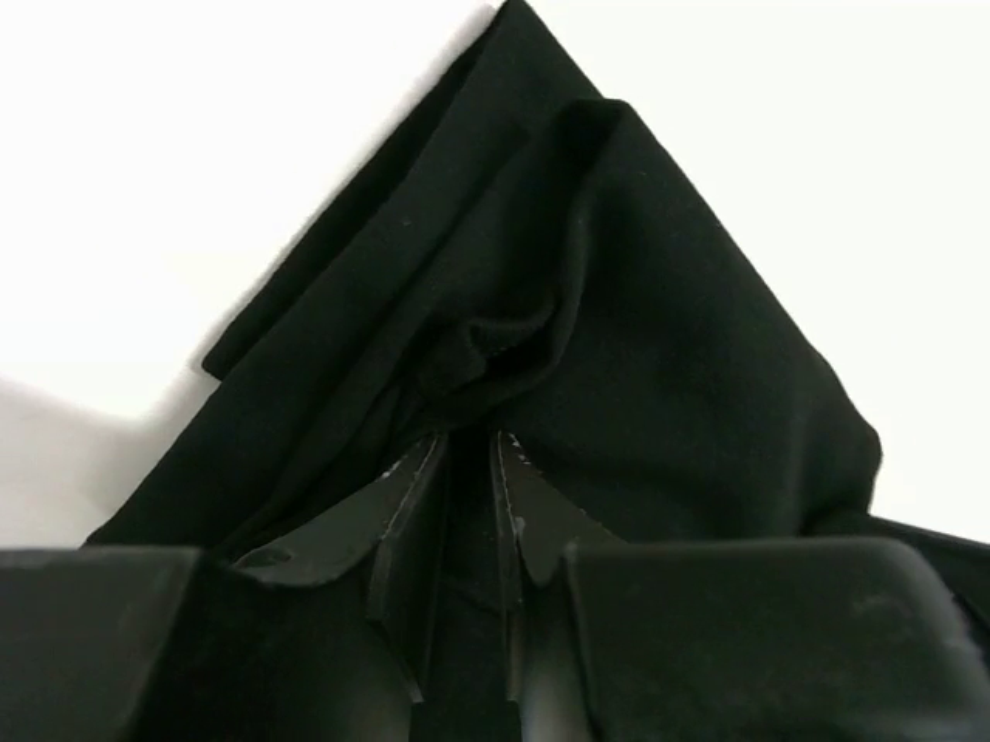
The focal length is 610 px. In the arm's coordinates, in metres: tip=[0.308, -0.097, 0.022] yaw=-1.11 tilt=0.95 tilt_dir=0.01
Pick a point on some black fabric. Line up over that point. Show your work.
Black fabric: pixel (520, 271)
Where the gripper would land: (462, 445)
Gap right in the image ≈ 0.016 m
Gap up in the image ≈ 0.043 m
Image right, in the arm's axes = (cos(yaw), sin(yaw)) = (cos(-1.11), sin(-1.11)) = (0.445, -0.896)
Image up, in the arm's axes = (-sin(yaw), cos(yaw)) = (0.896, 0.445)
Move = gap right × image right + gap up × image up = 0.016 × (0.445, -0.896) + 0.043 × (0.896, 0.445) = (0.046, 0.005) m
Goal = tip + move = (0.308, -0.097) + (0.046, 0.005) = (0.354, -0.092) m
Length of the move = √(0.046² + 0.005²) = 0.046 m
Lined up before moving (within 0.02 m)? 0.046 ≥ 0.02, so no
